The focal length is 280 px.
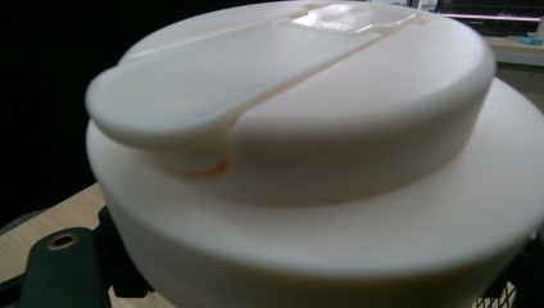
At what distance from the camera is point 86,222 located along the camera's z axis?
417 millimetres

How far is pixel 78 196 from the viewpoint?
1.537 ft

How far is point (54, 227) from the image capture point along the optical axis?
0.409 m

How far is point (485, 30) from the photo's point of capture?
1511 millimetres
